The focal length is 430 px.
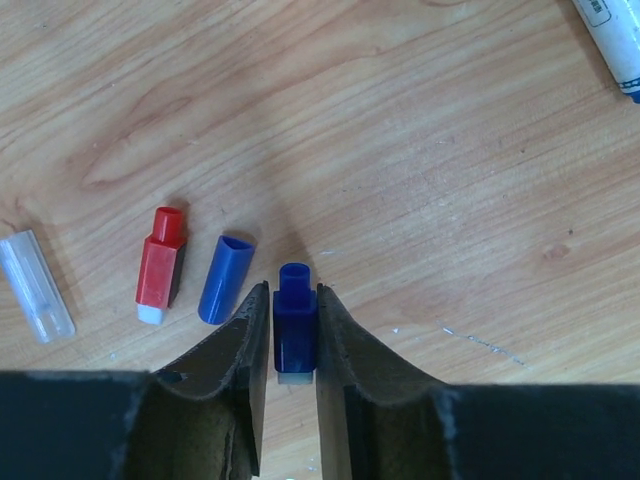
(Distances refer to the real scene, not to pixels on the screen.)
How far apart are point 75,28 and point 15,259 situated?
79 millimetres

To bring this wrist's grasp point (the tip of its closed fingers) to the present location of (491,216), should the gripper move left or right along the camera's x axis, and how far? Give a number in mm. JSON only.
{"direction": "right", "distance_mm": 69}

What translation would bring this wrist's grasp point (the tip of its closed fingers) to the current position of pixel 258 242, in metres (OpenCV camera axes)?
(-0.013, -0.018, 0.005)

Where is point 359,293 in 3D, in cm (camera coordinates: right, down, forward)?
(1.4, 2.0, 16.1)

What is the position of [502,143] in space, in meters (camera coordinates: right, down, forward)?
(0.061, -0.032, 0.147)

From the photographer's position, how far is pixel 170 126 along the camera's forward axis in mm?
142

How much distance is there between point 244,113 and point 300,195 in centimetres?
3.3

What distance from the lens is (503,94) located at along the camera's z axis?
14.3 centimetres

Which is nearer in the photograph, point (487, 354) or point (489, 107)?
point (489, 107)

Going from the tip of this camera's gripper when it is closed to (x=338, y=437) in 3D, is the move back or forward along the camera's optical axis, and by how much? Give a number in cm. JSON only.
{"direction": "back", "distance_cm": 8.4}

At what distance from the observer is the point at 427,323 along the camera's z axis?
0.165m

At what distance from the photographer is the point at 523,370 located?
0.172 m

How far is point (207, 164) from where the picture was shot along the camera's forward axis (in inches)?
5.75

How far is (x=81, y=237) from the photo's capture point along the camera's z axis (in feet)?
0.497

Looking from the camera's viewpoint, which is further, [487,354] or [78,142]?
[487,354]

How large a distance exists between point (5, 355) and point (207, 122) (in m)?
0.124

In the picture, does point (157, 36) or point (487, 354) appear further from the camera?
point (487, 354)

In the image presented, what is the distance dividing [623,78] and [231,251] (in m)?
0.132

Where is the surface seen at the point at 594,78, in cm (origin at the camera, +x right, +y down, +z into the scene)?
(8.8, -5.2, 14.2)

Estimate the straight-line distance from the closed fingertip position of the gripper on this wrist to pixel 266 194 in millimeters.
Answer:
36

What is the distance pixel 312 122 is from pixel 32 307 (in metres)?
0.117

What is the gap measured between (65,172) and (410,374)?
0.133 meters

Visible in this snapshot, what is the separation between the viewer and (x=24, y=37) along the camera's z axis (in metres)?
0.133

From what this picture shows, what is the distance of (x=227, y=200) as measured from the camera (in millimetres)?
150

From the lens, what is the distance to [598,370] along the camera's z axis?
0.173 meters
